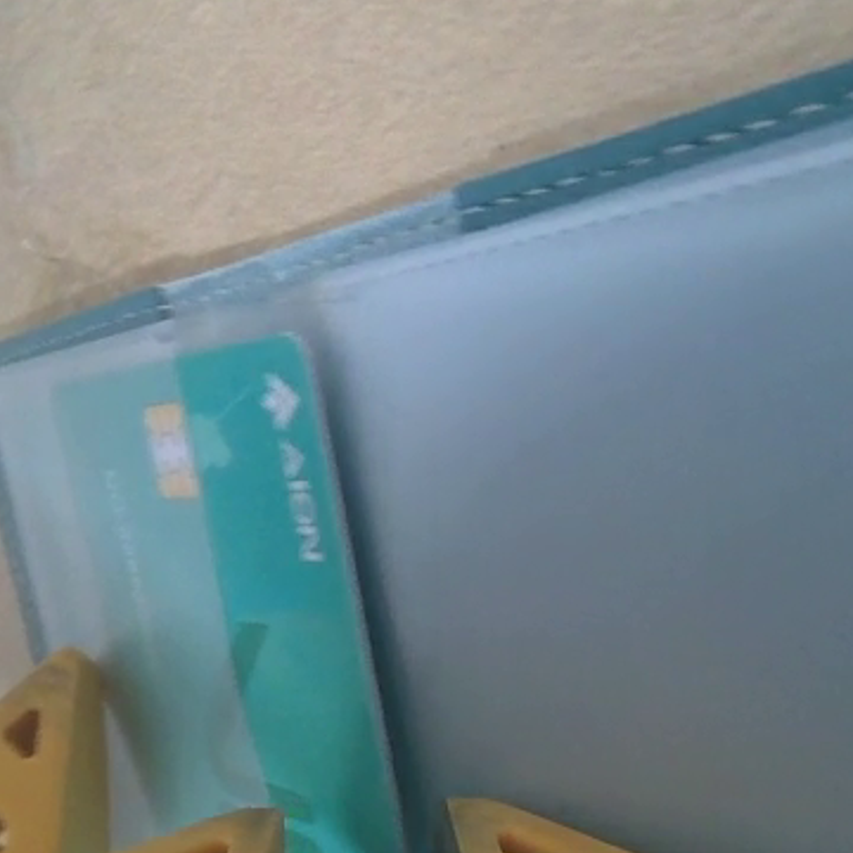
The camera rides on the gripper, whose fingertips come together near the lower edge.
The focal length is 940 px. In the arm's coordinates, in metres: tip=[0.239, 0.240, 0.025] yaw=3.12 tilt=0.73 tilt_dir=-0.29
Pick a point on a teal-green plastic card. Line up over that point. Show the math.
Teal-green plastic card: at (283, 491)
Going straight down, the gripper lands at: (404, 817)
Gap right in the image: about -0.017 m
Gap up in the image: about 0.033 m
Image right, in the arm's axes = (cos(yaw), sin(yaw)) = (cos(3.12), sin(3.12)) = (-1.000, 0.022)
Image up, in the arm's axes = (-sin(yaw), cos(yaw)) = (-0.022, -1.000)
Move = gap right * image right + gap up * image up = -0.017 * (-1.000, 0.022) + 0.033 * (-0.022, -1.000) = (0.016, -0.033) m
Target = tip + move = (0.239, 0.240) + (0.016, -0.033) = (0.255, 0.207) m
Length of the move = sqrt(0.016^2 + (-0.033)^2) = 0.037 m
Lined up before moving (within 0.02 m)? 0.037 >= 0.02, so no
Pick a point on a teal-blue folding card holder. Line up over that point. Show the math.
Teal-blue folding card holder: at (745, 541)
Going straight down, the gripper lands at: (404, 817)
Gap right in the image: about 0.029 m
Gap up in the image: about 0.035 m
Image right, in the arm's axes = (cos(yaw), sin(yaw)) = (cos(3.12), sin(3.12)) = (-1.000, 0.022)
Image up, in the arm's axes = (-sin(yaw), cos(yaw)) = (-0.022, -1.000)
Move = gap right * image right + gap up * image up = 0.029 * (-1.000, 0.022) + 0.035 * (-0.022, -1.000) = (-0.030, -0.034) m
Target = tip + move = (0.239, 0.240) + (-0.030, -0.034) = (0.209, 0.206) m
Length of the move = sqrt((-0.030)^2 + (-0.034)^2) = 0.045 m
Lined up before moving (within 0.02 m)? 0.045 >= 0.02, so no
